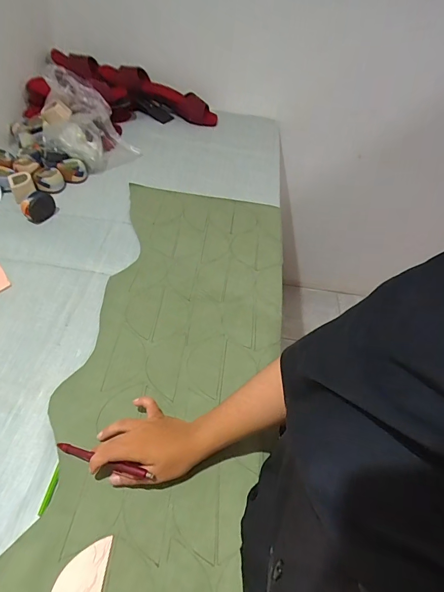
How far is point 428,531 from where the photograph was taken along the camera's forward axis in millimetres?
154

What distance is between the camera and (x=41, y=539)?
416mm

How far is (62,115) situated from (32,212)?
0.307m

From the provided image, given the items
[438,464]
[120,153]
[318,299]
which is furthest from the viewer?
[318,299]

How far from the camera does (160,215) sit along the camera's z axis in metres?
0.810

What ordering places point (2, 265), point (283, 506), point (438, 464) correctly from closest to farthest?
point (438, 464) < point (283, 506) < point (2, 265)

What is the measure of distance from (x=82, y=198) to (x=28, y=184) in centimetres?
11.8

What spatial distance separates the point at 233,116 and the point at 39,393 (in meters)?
1.045

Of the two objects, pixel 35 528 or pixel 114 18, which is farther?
pixel 114 18

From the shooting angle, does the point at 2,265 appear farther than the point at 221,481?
Yes

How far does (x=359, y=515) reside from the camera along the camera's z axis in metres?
0.180

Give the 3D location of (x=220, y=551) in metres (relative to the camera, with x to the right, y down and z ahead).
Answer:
(-0.002, 0.292, 0.417)

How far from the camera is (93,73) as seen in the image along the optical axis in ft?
3.475

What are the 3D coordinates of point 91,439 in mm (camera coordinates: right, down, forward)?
(-174, 191, 486)

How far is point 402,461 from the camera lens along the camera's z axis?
0.577 ft

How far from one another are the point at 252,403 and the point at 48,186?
67.9 cm

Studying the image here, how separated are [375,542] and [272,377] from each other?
0.790ft

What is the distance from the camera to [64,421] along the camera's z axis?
49.6 cm

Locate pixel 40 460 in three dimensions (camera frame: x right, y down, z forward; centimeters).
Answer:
(-23.4, 21.1, 46.8)

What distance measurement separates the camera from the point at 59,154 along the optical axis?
837 millimetres

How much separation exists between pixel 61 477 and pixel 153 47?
1119mm

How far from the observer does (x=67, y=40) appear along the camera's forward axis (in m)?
1.231

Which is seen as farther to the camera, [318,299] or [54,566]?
[318,299]
